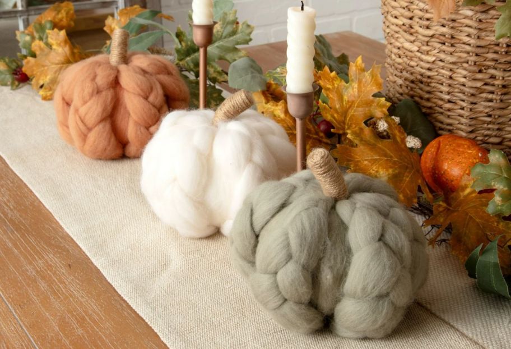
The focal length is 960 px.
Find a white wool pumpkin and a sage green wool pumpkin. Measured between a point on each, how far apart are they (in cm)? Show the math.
White wool pumpkin: at (211, 164), depth ≈ 100.9 cm
Sage green wool pumpkin: at (330, 253), depth ≈ 85.3 cm
Difference across the image ≈ 13.8 cm
Depth difference = 100.9 - 85.3 = 15.6 cm
Distance = sqrt(difference across the image^2 + depth difference^2) = sqrt(13.8^2 + 15.6^2) = 20.8 cm
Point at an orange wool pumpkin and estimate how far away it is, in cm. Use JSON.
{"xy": [117, 101], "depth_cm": 116.7}
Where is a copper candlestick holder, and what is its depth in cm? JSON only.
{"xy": [300, 115], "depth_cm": 94.2}
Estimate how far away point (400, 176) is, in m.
1.03
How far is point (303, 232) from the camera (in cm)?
84.7
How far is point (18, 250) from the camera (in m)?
1.03
